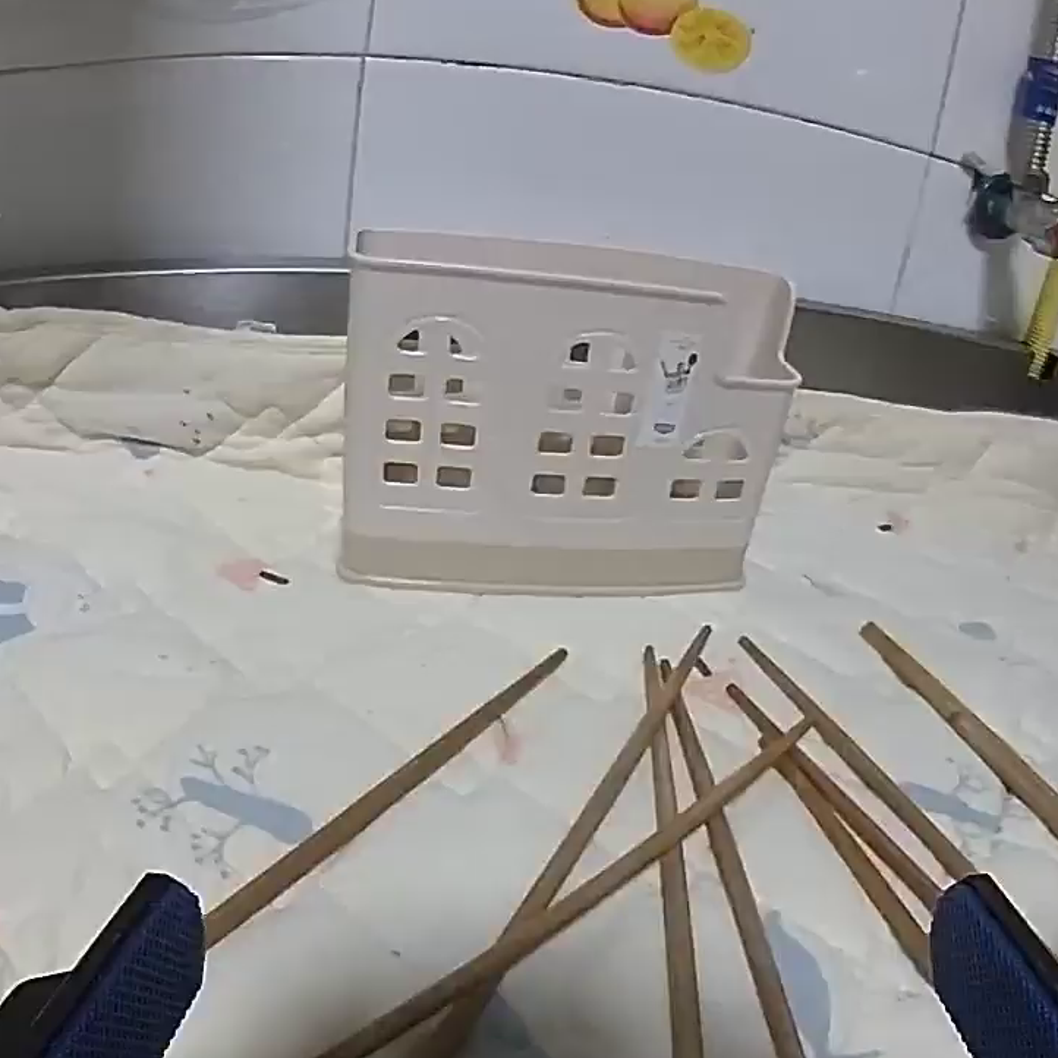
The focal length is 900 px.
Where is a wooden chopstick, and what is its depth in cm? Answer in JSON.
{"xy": [1026, 783], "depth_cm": 32.8}
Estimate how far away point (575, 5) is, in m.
0.37
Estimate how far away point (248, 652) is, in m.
0.33
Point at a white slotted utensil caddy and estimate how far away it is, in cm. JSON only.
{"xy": [561, 419], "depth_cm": 35.4}
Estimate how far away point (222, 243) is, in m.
0.40
